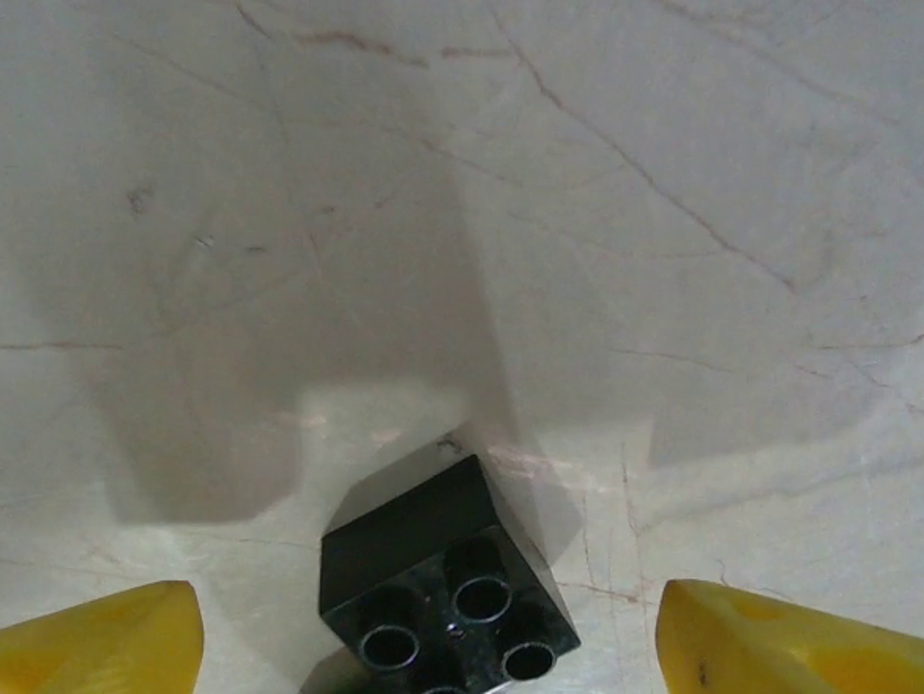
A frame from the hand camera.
Give the two-axis move, ignoring depth, that centers the gripper on the black cube at [448, 587]. Report lengths in cm.
-> Right: 0.3 cm; up: 0.4 cm
